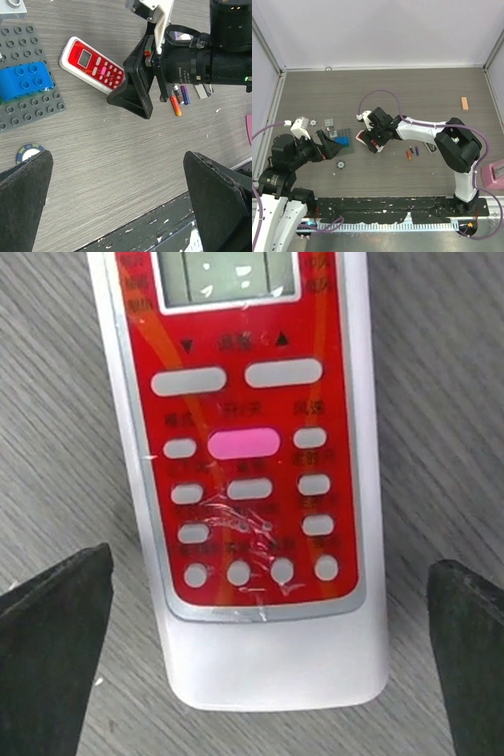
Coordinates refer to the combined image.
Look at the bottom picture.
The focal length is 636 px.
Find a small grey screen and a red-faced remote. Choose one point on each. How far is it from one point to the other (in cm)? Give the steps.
Small grey screen: at (227, 267), depth ≈ 11.9 cm
Red-faced remote: at (241, 422), depth ≈ 12.9 cm
Difference across the image ≈ 2.8 cm
Depth difference = 12.9 − 11.9 = 1.0 cm
Total distance = √(difference across the image² + depth difference²) = √(2.8² + 1.0²) = 3.0 cm
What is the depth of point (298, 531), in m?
0.135
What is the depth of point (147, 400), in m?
0.128
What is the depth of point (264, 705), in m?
0.153
